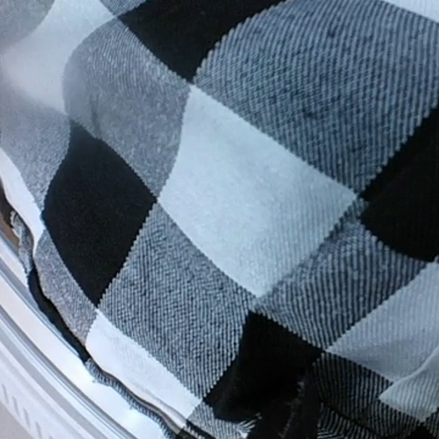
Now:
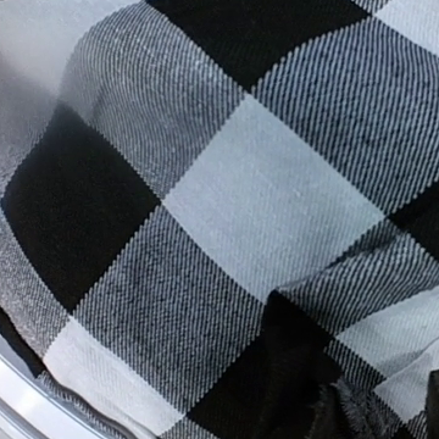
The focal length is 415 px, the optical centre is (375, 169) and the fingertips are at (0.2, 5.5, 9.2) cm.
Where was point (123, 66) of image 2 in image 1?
[98, 80]
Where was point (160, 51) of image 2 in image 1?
[120, 61]
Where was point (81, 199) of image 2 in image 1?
[96, 199]
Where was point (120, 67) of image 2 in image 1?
[95, 81]
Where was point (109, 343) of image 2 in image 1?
[129, 332]
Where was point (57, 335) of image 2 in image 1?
[91, 327]
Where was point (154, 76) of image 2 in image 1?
[119, 84]
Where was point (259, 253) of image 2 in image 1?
[240, 244]
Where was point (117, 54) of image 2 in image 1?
[91, 70]
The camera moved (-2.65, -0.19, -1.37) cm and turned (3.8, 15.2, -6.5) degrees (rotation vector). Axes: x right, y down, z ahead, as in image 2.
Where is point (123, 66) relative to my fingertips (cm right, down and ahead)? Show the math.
Match in image 1: (98, 80)
Lens distortion: too large to triangulate
Depth by eye ≈ 8.6 cm
Right of the camera ≈ -6.1 cm
Down from the camera ≈ -2.5 cm
Offset = (right, down, depth) − fingertips = (-6.1, -2.5, 8.6) − (0.2, 5.5, 9.2) = (-6.3, -8.0, -0.6) cm
Would closing now pinch that exact spot? no
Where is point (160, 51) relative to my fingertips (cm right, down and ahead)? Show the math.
Match in image 1: (120, 61)
Lens distortion: too large to triangulate
Depth by eye ≈ 8.6 cm
Right of the camera ≈ -5.1 cm
Down from the camera ≈ -2.8 cm
Offset = (right, down, depth) − fingertips = (-5.1, -2.8, 8.6) − (0.2, 5.5, 9.2) = (-5.3, -8.3, -0.6) cm
Would closing now pinch that exact spot? no
